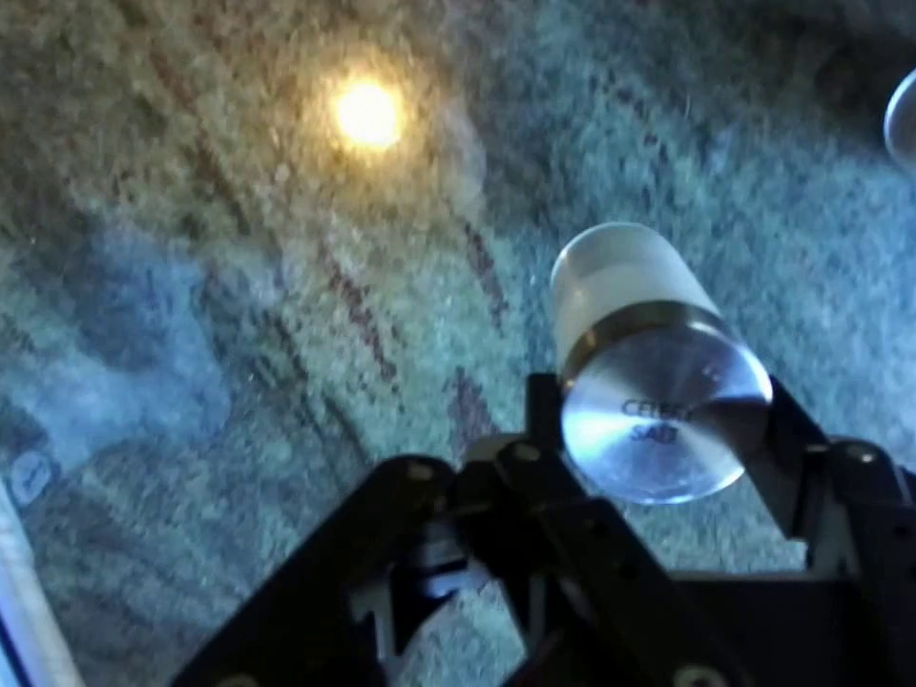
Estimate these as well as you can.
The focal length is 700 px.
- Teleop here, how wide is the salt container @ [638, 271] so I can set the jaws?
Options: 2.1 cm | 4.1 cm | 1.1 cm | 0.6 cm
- 4.1 cm
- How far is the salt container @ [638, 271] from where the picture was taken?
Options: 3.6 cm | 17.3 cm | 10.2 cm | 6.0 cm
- 17.3 cm
